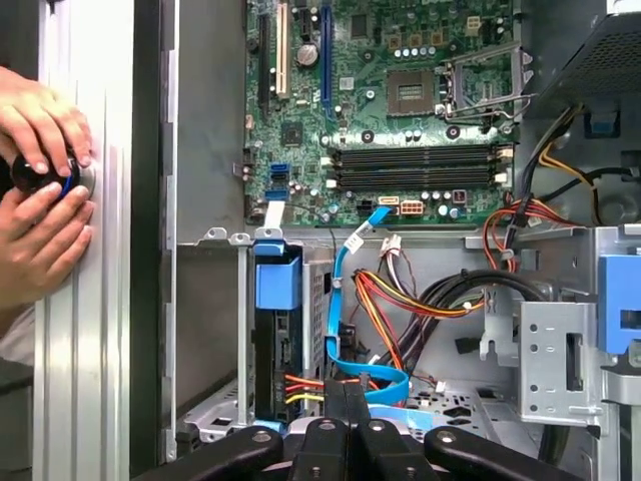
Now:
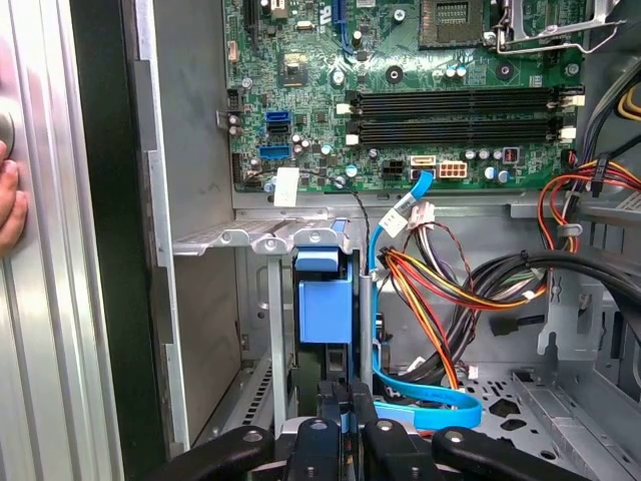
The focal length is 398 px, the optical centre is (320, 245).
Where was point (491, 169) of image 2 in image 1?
[444, 207]
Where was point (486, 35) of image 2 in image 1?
[437, 107]
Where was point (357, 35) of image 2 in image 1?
[337, 109]
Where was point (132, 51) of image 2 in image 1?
[163, 117]
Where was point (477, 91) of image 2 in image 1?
[430, 147]
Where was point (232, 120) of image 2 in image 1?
[245, 170]
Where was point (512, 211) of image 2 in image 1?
[466, 243]
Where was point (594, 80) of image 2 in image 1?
[530, 139]
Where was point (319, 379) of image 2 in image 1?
[271, 339]
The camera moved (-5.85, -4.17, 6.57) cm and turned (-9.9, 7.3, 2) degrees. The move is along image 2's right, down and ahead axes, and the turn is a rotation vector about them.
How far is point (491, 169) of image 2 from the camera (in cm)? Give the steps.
Same point in image 1: (444, 207)
Lens distortion: small
Corrected for the turn = (444, 207) rotated by (9.9, -7.3, -2) degrees = (391, 134)
Shift in x = 391 − 491 = -100 px
Pixels from centre = 391 − 320 = 71 px
Depth = (focal length × move right − pixels from centre × move ahead) / shift = (398 × (-5.85) − 71 × 6.57) / (-100) = (-2328.3 − 466.47) / (-100) = -2794.77 / (-100) = 27.9 cm
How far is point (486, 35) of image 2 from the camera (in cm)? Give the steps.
Same point in image 1: (437, 107)
Lens distortion: small
Corrected for the turn = (437, 107) rotated by (9.9, -7.3, -2) degrees = (384, 26)
Shift in x = 384 − 486 = -102 px
Pixels from centre = 384 − 320 = 64 px
Depth = (focal length × move right − pixels from centre × move ahead) / shift = (398 × (-5.85) − 64 × 6.57) / (-102) = (-2328.3 − 420.48) / (-102) = -2748.78 / (-102) = 26.9 cm
